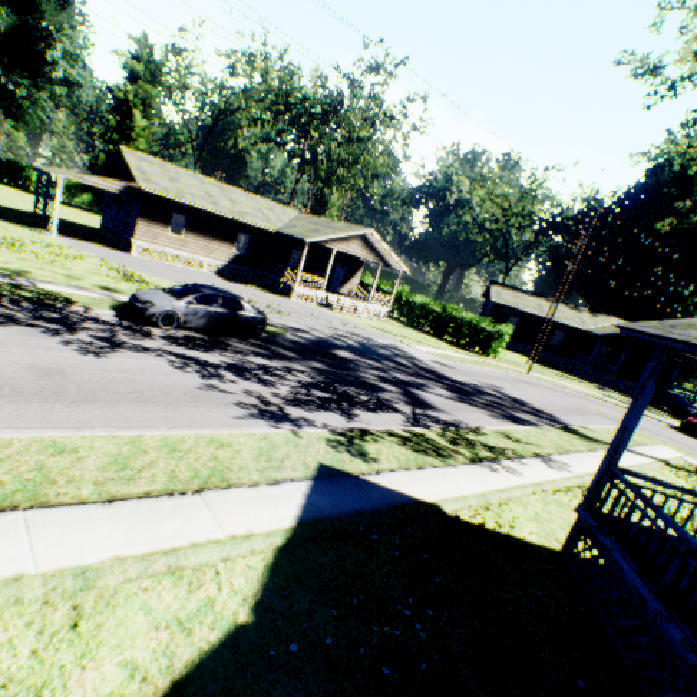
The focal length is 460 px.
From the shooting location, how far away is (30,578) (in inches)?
180

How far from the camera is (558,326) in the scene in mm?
49774

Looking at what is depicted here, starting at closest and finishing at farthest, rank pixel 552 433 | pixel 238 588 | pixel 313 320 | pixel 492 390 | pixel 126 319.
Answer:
pixel 238 588 < pixel 126 319 < pixel 552 433 < pixel 492 390 < pixel 313 320

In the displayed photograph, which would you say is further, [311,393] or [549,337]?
[549,337]

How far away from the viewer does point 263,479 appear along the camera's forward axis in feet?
26.1

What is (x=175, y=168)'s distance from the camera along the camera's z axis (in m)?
36.1

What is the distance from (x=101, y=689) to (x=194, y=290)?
14331 mm

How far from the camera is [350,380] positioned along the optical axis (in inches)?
665

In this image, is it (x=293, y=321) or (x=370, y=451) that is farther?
(x=293, y=321)

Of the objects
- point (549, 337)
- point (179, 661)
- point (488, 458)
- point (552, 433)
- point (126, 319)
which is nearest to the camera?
point (179, 661)

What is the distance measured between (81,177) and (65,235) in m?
4.39

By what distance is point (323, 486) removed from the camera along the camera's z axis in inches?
329

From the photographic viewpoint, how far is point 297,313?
96.1 feet

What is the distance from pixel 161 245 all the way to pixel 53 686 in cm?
3245

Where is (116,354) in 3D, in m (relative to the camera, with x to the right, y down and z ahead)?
(-6.12, 0.21, 12.15)

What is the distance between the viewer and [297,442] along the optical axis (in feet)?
32.6

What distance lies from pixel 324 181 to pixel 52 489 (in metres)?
70.4

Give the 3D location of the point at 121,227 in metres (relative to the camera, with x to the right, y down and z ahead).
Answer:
(-16.56, -8.71, 34.34)

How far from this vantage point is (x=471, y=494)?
10041mm

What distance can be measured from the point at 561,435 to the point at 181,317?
50.1 feet

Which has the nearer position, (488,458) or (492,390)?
(488,458)

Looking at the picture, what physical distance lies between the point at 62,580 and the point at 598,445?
1928 cm

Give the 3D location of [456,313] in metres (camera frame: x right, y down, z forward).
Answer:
(9.44, -2.91, 40.35)
